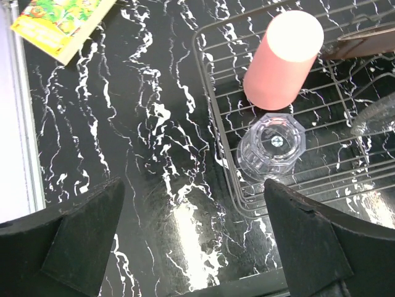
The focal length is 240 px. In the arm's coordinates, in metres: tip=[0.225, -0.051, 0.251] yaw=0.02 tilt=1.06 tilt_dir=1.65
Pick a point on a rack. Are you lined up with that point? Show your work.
Rack: pixel (210, 99)
Going straight down, the gripper lands at: (212, 191)
Offset right in the picture ~ -0.003 m
Offset up in the picture ~ 0.156 m
Picture right, in the arm's axes = (cos(yaw), sin(yaw)) = (cos(0.02), sin(0.02)) = (1.000, 0.020)
Picture up, in the arm's axes = (-sin(yaw), cos(yaw)) = (-0.020, 1.000)
Move = offset right * picture right + offset up * picture up = -0.003 * (1.000, 0.020) + 0.156 * (-0.020, 1.000) = (-0.006, 0.156) m
Goal = tip + move = (0.225, -0.051) + (-0.006, 0.156) = (0.219, 0.105) m
Length of the move = sqrt((-0.006)**2 + 0.156**2) = 0.156 m
Lined up (within 0.02 m)? 0.156 >= 0.02, so no
